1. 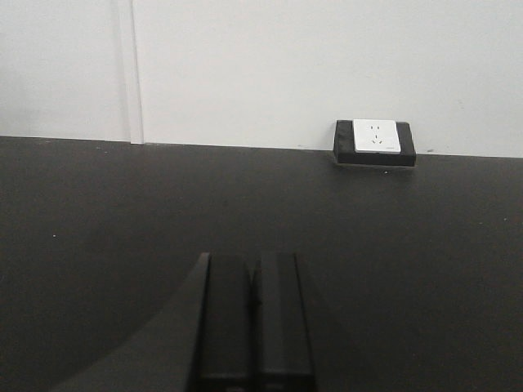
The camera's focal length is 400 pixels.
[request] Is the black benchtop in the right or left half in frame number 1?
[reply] Right.
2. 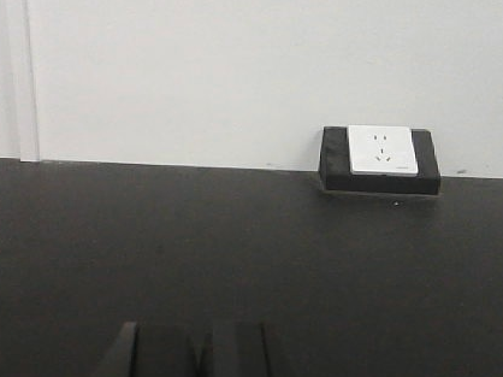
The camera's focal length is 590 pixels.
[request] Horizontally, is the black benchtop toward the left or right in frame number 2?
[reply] Right.
